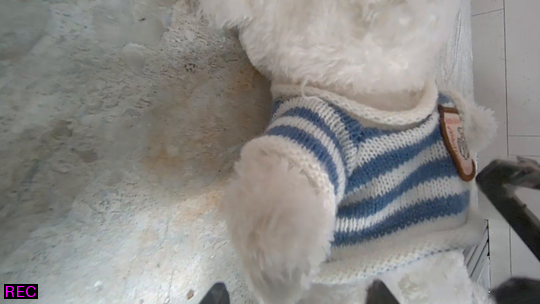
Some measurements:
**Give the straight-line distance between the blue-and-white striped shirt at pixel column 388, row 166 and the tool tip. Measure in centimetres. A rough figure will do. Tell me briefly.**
Looks like 7 cm.

